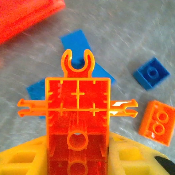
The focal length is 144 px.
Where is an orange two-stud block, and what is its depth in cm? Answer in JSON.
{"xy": [158, 122], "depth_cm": 18.2}
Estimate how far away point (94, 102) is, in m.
0.07
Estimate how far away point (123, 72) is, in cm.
21.4
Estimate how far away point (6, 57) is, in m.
0.23
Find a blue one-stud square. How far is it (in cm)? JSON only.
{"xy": [151, 72], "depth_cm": 19.5}
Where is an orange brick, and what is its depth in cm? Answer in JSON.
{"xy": [77, 113], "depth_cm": 7.0}
